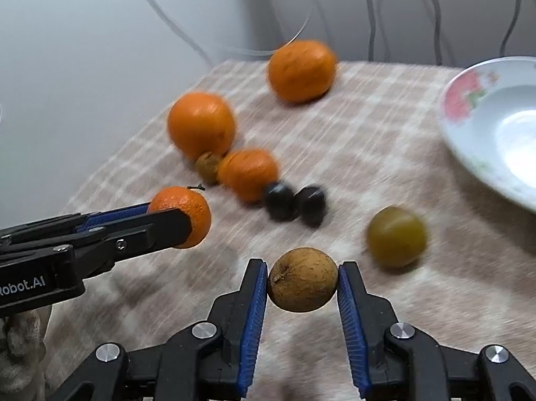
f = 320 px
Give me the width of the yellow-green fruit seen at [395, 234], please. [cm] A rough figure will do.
roughly 3 cm
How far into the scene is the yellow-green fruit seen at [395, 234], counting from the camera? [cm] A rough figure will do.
roughly 15 cm
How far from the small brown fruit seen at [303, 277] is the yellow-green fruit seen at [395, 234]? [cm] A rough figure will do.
roughly 6 cm
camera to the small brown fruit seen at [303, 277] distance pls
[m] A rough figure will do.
roughly 0.11 m
